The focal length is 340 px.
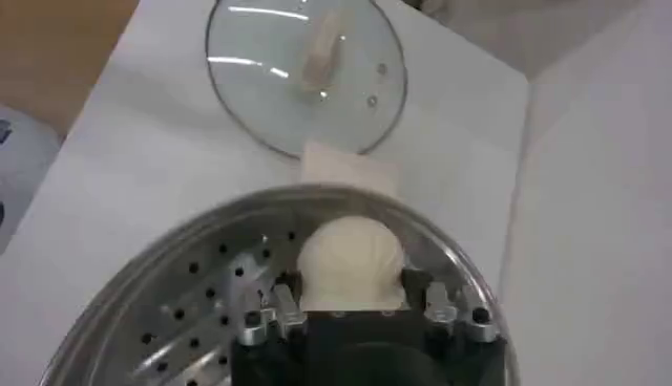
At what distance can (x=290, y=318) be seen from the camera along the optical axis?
0.132 m

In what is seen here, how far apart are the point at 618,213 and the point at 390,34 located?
398mm

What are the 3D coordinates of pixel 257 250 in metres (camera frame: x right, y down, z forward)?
(-0.061, 0.039, 0.257)

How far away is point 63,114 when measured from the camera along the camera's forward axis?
88.4cm

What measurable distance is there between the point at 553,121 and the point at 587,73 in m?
0.080

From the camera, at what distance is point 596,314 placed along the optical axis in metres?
0.389

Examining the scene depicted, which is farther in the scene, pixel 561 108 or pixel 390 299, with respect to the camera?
pixel 561 108

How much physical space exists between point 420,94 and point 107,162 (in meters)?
0.435

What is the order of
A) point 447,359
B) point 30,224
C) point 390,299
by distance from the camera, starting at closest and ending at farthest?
point 447,359, point 390,299, point 30,224

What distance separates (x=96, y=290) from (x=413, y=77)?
505 millimetres

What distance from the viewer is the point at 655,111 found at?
0.407m

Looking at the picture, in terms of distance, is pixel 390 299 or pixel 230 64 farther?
pixel 230 64

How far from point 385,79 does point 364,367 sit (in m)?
0.475

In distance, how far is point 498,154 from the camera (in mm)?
570

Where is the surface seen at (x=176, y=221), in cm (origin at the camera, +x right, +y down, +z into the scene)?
(-18.6, 2.7, 39.2)

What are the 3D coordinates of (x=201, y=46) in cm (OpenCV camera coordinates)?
(-17.6, -19.4, 43.5)

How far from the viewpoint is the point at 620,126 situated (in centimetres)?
44.3

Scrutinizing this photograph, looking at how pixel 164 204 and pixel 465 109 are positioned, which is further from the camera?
pixel 465 109

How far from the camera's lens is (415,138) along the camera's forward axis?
0.519 m

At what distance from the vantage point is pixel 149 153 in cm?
39.5

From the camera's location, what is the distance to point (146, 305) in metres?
0.219

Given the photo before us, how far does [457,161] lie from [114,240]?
475 millimetres

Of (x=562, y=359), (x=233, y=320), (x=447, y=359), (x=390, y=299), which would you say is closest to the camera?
(x=447, y=359)
